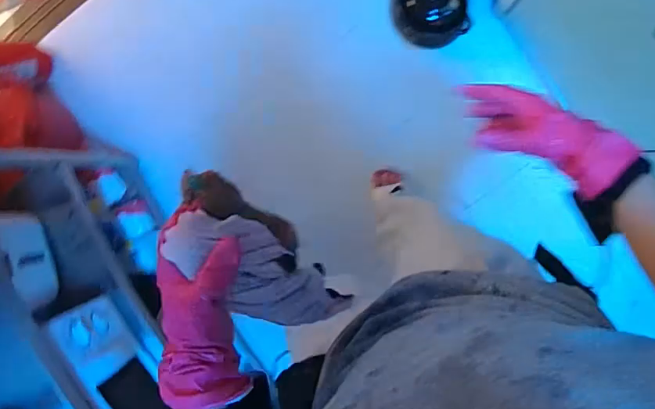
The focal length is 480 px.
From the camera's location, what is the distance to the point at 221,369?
41.9cm

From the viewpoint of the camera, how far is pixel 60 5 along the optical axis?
1.281m

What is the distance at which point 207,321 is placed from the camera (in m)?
0.402

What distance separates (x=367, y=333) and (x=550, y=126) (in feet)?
0.912

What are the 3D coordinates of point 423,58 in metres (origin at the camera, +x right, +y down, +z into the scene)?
(0.254, -0.388, 1.217)

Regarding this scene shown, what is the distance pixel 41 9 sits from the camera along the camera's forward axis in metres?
1.295

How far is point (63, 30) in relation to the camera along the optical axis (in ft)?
4.164

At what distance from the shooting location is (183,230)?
40.6 centimetres

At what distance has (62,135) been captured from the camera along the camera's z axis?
3.766 feet

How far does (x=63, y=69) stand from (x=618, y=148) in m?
1.440

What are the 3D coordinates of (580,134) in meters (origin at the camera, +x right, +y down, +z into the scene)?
(0.245, -0.061, 0.418)

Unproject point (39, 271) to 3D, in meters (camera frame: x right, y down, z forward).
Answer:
(-0.593, 0.166, 0.855)

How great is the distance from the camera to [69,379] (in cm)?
67.3

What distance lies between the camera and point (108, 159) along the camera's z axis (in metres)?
1.224
